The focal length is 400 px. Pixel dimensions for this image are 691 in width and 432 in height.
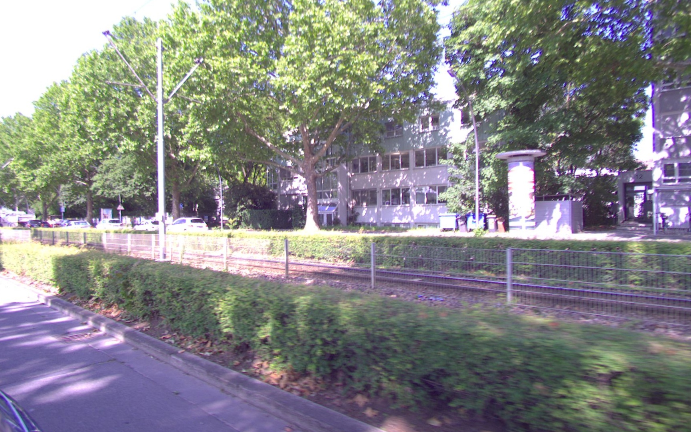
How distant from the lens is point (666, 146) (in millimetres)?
25499

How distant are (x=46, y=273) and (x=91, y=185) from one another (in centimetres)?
5251

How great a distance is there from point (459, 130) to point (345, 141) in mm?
9814

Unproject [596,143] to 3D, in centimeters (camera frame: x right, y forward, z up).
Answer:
(1364, 2204, 380)

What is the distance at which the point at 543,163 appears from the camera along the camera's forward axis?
23.1 m

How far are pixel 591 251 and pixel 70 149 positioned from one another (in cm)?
7313

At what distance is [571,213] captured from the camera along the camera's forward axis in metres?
22.1

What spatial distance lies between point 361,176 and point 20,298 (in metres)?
34.5

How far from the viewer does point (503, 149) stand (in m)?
21.5

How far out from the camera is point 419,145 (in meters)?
36.5

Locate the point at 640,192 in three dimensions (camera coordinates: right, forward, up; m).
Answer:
(25.86, 35.78, 2.00)

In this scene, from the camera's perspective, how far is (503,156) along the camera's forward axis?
2164cm

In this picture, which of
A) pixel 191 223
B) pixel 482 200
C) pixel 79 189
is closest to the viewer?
pixel 482 200

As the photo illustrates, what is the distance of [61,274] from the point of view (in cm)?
735

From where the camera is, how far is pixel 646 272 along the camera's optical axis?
24.9 ft

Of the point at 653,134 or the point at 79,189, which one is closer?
the point at 653,134

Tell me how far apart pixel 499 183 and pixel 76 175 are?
201 ft

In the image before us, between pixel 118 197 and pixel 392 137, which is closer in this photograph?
pixel 392 137

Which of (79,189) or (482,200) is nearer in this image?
(482,200)

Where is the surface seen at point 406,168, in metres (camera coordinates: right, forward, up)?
(5.75, 37.47, 4.32)

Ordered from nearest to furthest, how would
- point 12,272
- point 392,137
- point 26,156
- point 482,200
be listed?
1. point 12,272
2. point 482,200
3. point 392,137
4. point 26,156

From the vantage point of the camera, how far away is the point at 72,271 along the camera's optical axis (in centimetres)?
693

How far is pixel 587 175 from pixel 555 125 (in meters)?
12.7
